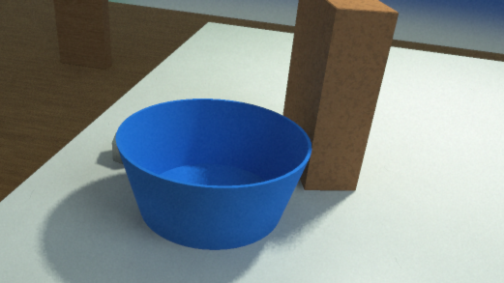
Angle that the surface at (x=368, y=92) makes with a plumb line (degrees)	0°
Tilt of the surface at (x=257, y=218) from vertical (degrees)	14°
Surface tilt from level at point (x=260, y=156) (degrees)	76°
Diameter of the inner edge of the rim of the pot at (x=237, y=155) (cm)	15.2 centimeters
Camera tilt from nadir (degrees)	63°
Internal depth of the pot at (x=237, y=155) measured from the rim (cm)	6.1 centimeters
